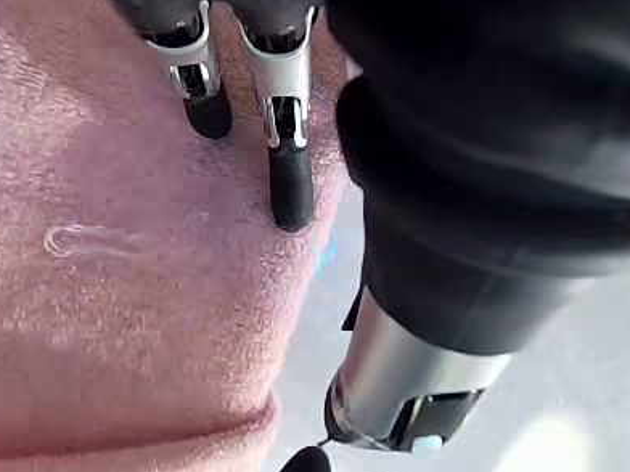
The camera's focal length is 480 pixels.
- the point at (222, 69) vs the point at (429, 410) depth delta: 2.4 inches
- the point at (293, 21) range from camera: 4.0 inches
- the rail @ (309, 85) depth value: Rail not visible
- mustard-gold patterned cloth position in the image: Not found
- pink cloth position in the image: (18, 219)
